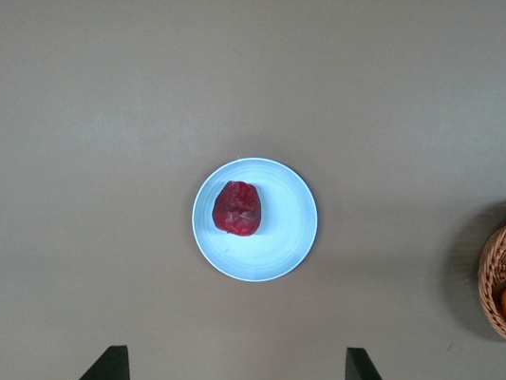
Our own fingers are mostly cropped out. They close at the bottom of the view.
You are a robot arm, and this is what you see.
Q: Determine whether the gripper is lined up with the blue plate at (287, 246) to a tolerance of 0.03 m. (Y/N)
A: N.
Q: Determine whether the gripper is lined up with the apple to a tolerance of 0.03 m. (Y/N)
A: N.
Q: find the forward offset of the blue plate from the fingertips along the gripper's axis
No need to be exact. Tell me briefly.
A: 0.44 m in the pointing direction.
Q: From the fingertips, how far forward (along the gripper axis) is the apple? No need to be exact. Answer in a sentence.
A: That'd be 0.37 m.
